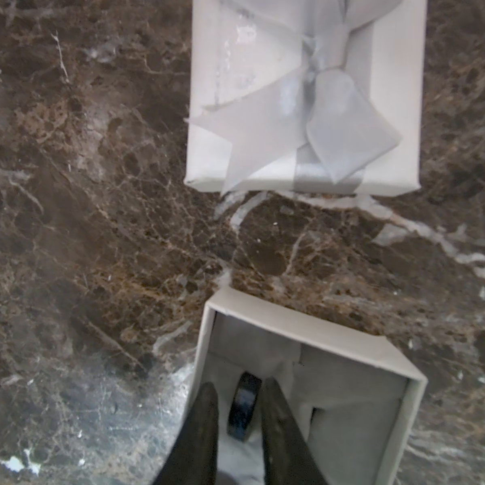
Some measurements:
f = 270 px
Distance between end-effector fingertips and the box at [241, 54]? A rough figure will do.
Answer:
About 105 millimeters.
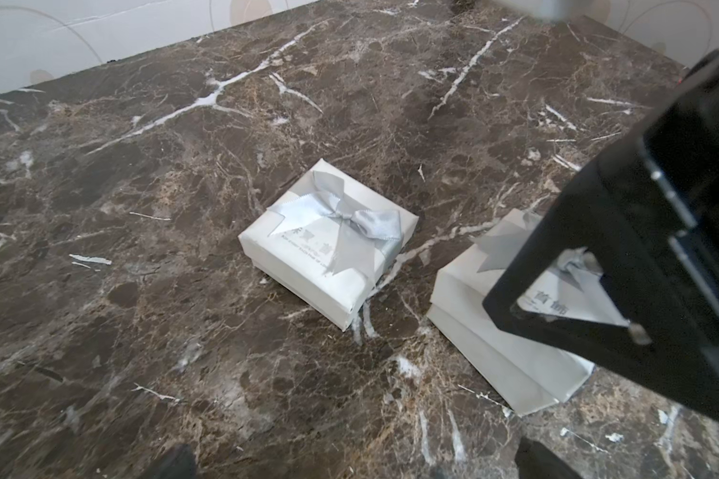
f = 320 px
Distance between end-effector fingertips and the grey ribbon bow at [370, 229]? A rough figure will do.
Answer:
About 111 millimeters.
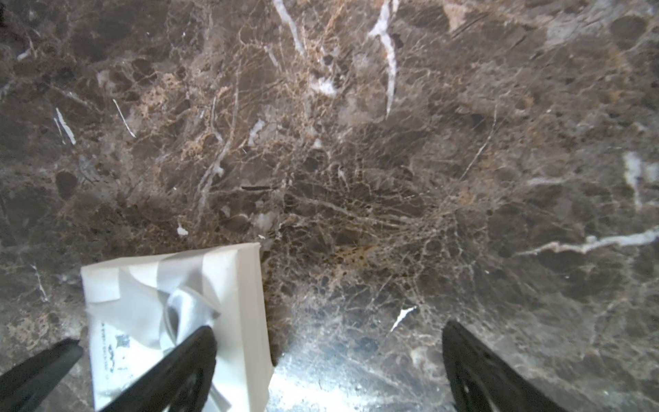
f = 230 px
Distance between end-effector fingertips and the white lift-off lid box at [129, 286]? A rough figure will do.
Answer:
About 89 millimeters.
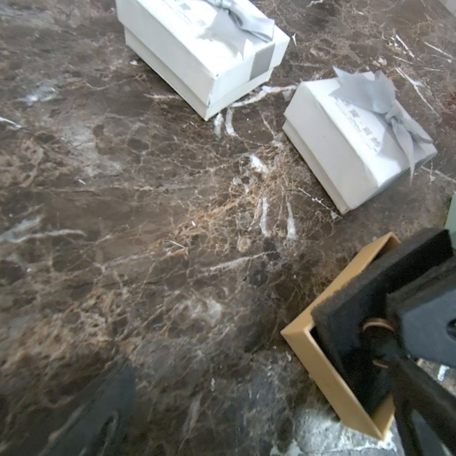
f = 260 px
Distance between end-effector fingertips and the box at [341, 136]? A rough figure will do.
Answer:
About 118 millimeters.
